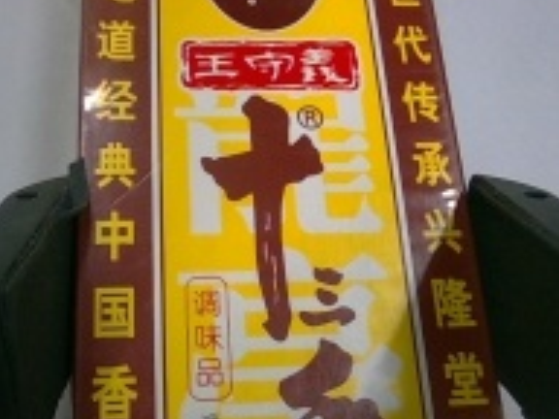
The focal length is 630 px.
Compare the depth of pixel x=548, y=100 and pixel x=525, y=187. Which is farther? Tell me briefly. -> The farther one is pixel x=548, y=100.
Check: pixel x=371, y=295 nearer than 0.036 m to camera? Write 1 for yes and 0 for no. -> 0
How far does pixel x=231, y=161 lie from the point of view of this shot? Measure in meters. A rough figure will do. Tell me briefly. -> Close to 0.09 m.
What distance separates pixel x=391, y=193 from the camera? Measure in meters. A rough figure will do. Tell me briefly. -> Approximately 0.09 m.
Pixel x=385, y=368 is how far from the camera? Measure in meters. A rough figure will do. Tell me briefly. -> That's 0.08 m.
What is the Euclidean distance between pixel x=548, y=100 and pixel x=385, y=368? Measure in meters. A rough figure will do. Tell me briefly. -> About 0.10 m, straight-line.
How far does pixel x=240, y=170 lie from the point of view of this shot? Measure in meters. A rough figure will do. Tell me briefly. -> Estimated at 0.09 m.
